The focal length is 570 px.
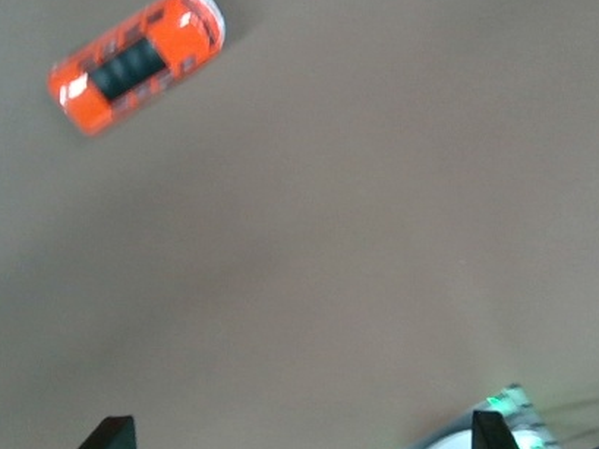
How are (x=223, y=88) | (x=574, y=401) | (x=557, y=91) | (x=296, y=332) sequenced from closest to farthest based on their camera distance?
1. (x=223, y=88)
2. (x=557, y=91)
3. (x=296, y=332)
4. (x=574, y=401)

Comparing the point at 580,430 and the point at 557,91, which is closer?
the point at 557,91

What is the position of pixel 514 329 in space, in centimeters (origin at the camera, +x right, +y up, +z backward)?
(22.8, -11.1, -58.6)

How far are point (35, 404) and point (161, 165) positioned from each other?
26.4 cm

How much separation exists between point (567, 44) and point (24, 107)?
1.440 feet

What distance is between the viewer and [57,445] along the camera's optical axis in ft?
1.868

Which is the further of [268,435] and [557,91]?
[268,435]

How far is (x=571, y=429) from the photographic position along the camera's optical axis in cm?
66.5

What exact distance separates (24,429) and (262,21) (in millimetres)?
436

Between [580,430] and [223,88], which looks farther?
[580,430]

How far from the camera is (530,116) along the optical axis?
0.485 meters

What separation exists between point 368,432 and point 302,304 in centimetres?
18.6

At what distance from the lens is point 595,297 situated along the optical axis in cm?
58.2

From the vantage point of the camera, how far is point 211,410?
577 mm

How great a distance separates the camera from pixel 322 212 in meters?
0.501

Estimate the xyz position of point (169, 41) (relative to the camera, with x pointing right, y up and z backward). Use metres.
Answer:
(-0.086, 0.123, -0.383)

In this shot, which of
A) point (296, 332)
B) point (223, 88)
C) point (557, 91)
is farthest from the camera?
point (296, 332)

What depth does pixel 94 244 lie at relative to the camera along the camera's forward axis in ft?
1.600

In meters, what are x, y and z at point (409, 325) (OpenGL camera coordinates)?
(0.111, -0.101, -0.566)

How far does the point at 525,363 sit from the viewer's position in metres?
0.608

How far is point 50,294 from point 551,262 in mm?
470

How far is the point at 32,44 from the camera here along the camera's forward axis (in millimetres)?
419
